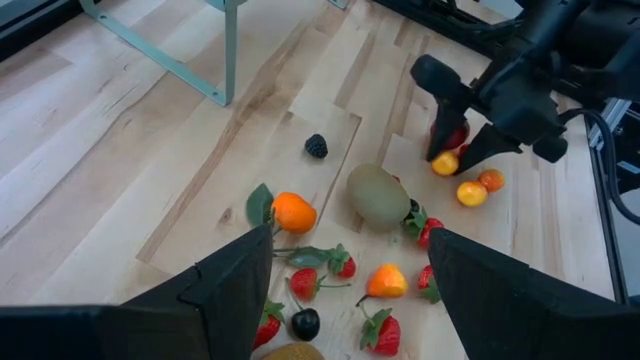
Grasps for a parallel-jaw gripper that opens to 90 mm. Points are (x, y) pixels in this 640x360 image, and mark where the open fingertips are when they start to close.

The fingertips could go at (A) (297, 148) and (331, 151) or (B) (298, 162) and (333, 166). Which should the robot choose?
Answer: A

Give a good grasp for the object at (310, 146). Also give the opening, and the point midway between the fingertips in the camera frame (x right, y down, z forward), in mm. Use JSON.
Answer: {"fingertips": [[296, 141], [334, 157]], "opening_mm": 47, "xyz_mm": [-8, -38, 368]}

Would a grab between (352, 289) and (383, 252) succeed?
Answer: No

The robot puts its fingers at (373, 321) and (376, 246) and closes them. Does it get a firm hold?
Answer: No

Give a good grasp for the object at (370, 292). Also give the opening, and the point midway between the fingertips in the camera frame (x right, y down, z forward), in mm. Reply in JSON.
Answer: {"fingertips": [[353, 295], [412, 288]], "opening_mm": 62, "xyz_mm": [57, 102, 304]}

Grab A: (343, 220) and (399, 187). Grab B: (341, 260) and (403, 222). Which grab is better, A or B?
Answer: A

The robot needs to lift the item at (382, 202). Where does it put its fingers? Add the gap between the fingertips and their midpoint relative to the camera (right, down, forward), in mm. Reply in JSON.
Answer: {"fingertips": [[345, 172], [399, 230]], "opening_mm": 84, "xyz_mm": [53, 19, 348]}

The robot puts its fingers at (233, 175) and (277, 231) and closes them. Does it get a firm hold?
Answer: No

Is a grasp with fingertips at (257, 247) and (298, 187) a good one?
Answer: Yes

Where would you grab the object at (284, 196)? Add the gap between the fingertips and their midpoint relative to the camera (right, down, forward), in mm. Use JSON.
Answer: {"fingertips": [[260, 208], [320, 235]], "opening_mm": 64, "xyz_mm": [-31, 37, 311]}

